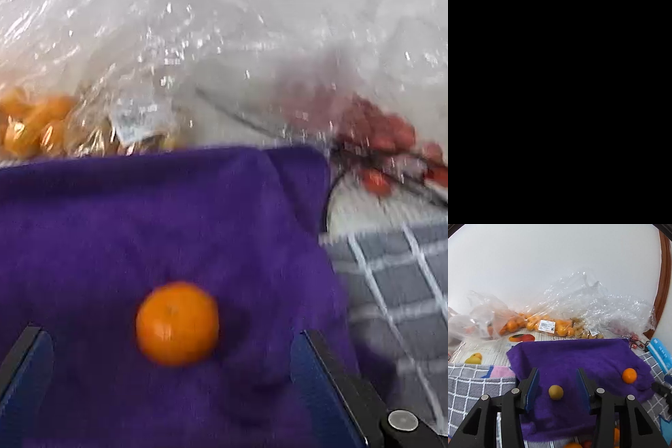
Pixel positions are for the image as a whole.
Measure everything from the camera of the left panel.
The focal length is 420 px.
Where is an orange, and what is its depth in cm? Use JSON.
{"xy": [176, 324], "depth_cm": 18.9}
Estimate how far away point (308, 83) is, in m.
0.28
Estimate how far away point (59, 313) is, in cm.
23.1
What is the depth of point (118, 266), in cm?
25.6
